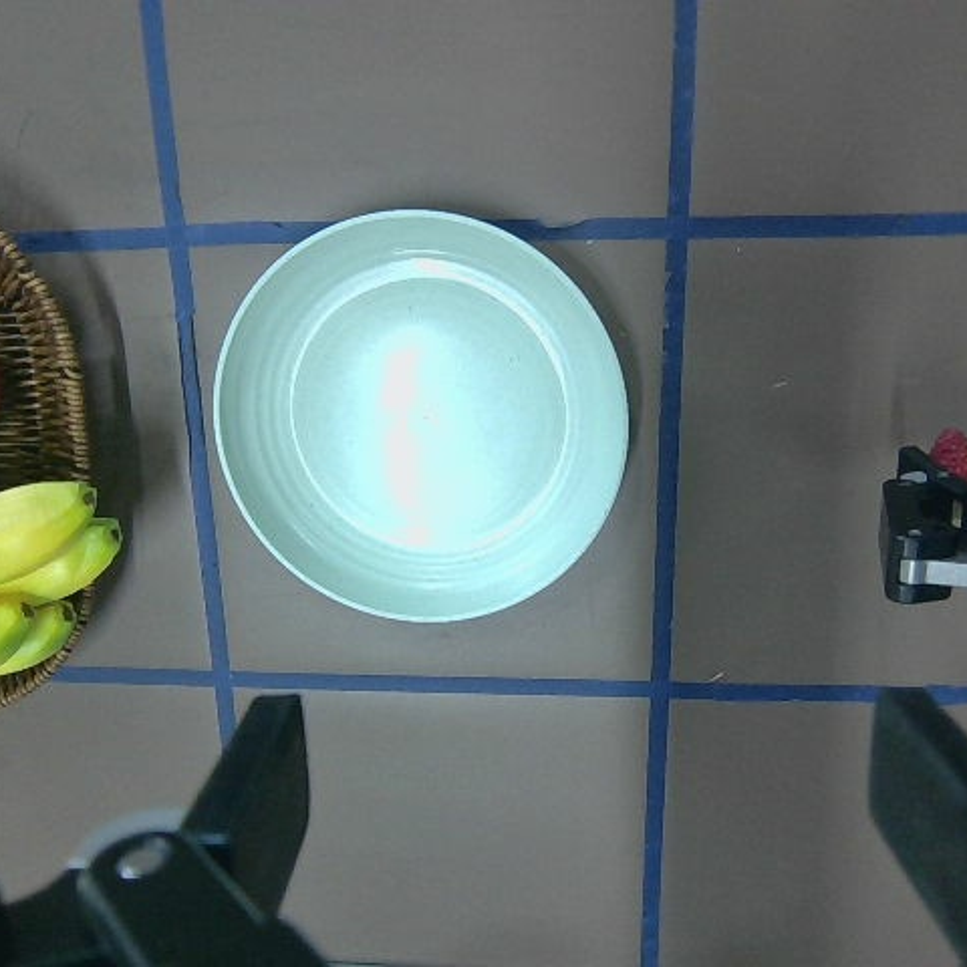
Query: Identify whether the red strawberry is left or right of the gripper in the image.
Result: Right
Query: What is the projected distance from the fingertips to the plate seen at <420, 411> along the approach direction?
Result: 12.2 inches
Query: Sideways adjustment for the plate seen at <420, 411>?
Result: Left by 2.7 inches
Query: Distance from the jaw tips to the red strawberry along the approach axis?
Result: 10.0 inches
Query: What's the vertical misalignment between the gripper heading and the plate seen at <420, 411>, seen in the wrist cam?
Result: Up by 0.4 inches
